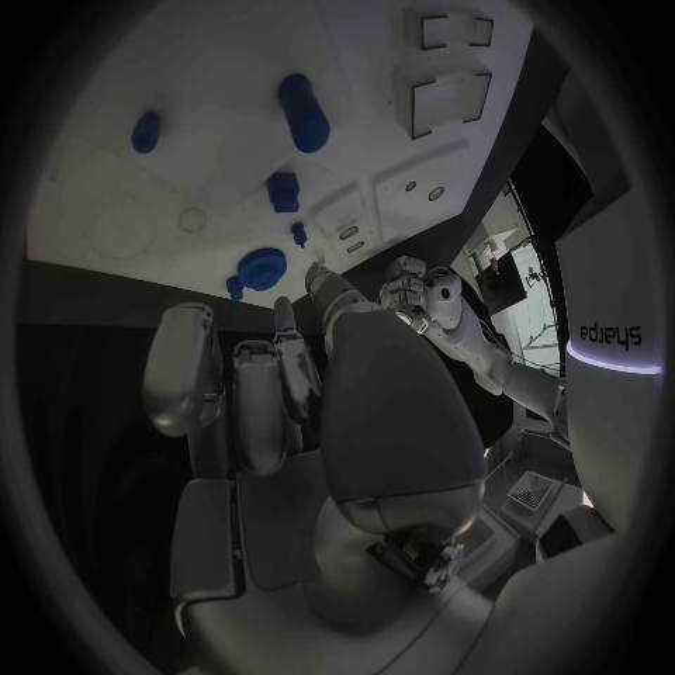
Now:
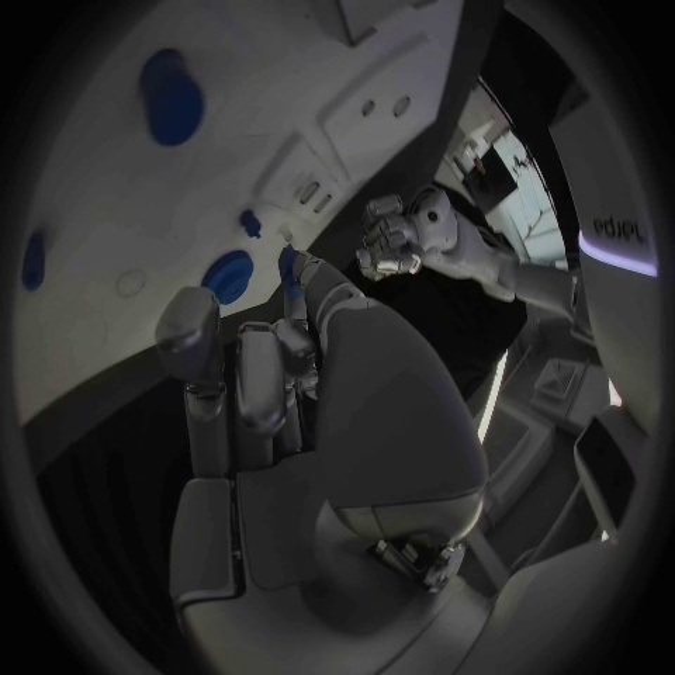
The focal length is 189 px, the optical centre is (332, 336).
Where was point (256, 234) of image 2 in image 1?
[301, 244]
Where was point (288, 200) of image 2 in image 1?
[332, 231]
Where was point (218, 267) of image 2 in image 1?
[260, 255]
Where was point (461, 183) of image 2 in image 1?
[475, 278]
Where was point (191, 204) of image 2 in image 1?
[266, 193]
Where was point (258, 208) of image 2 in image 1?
[308, 225]
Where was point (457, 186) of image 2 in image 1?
[470, 279]
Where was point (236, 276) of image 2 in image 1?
[271, 269]
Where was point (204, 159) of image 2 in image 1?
[290, 167]
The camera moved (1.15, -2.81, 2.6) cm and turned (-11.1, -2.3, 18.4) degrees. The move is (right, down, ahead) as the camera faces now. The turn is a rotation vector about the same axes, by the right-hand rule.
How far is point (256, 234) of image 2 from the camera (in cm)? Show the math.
In image 1: (301, 244)
Lens distortion: too large to triangulate
Estimated depth: about 14.4 cm
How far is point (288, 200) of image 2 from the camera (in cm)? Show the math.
In image 1: (332, 231)
Lens distortion: too large to triangulate
Estimated depth: about 15.8 cm
